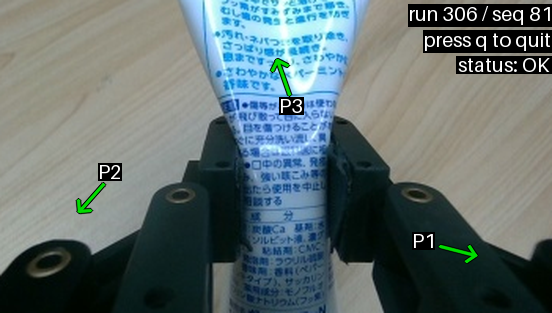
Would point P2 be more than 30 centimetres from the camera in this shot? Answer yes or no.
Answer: no
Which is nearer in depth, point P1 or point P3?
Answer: point P1
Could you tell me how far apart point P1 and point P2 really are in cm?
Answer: 17.8
